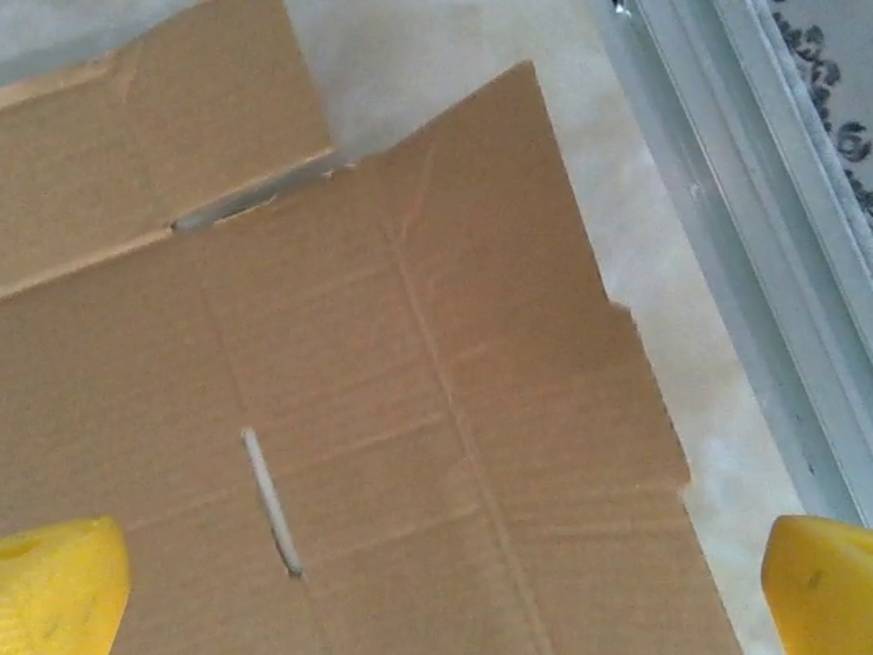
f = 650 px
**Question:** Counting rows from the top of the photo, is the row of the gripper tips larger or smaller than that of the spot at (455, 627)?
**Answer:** smaller

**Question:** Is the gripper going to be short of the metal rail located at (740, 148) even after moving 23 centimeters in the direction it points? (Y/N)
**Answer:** N

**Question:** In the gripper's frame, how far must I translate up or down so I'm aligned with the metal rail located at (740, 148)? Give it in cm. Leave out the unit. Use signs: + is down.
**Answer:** -3.0

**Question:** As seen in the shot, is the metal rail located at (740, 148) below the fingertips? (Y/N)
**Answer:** N

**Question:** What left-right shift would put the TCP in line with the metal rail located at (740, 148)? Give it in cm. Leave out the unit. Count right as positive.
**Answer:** +9.0

